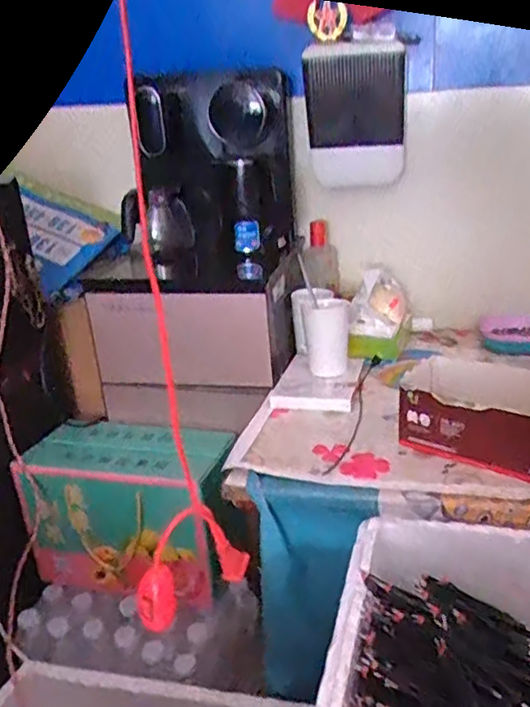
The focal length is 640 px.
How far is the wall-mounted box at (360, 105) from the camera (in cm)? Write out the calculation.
Opposite edges: (353, 41), (353, 187)
Real size ~ 24.7 cm
Size in the image = 187 - 41 = 146 px
Distance from the camera = focal length * real size / size in the image = 640 * 24.7 / 146 = 108.3 cm
